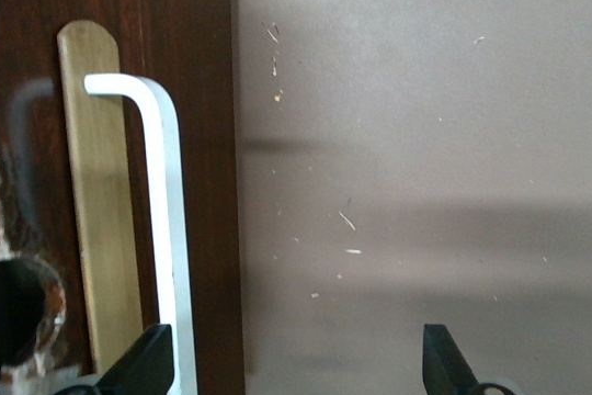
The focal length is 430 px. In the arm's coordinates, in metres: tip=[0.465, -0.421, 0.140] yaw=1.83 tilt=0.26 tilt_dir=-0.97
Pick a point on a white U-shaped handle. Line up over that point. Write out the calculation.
White U-shaped handle: pixel (168, 248)
Spot straight below the gripper: (361, 225)
Offset right in the image ~ -0.054 m
Offset up in the image ~ 0.032 m, after correcting for the viewing angle (in raw pixels, the point is below the landing spot)
Image right, in the arm's axes = (cos(yaw), sin(yaw)) = (cos(1.83), sin(1.83)) = (-0.256, 0.967)
Image up, in the arm's axes = (-sin(yaw), cos(yaw)) = (-0.967, -0.256)
Move = offset right * image right + offset up * image up = -0.054 * (-0.256, 0.967) + 0.032 * (-0.967, -0.256) = (-0.017, -0.060) m
Goal = tip + move = (0.465, -0.421) + (-0.017, -0.060) = (0.448, -0.481) m
Length of the move = sqrt((-0.017)**2 + (-0.060)**2) = 0.062 m
Lined up before the move (within 0.02 m)? 0.062 >= 0.02, so no
